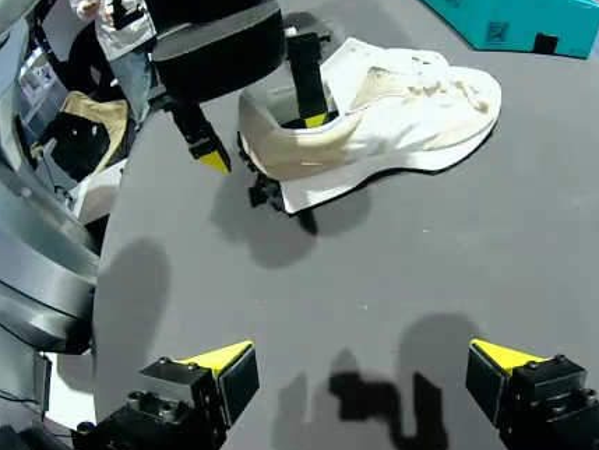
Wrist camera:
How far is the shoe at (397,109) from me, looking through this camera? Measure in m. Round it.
Approx. 0.23 meters.
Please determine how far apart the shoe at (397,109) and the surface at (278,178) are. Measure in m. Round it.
Approx. 0.12 meters.
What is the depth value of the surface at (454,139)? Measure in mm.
Approx. 253 millimeters.
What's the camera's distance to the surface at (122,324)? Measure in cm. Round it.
Approx. 29 centimeters.
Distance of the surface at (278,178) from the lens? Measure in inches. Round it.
Approx. 11 inches.
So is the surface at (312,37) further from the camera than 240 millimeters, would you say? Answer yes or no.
No.
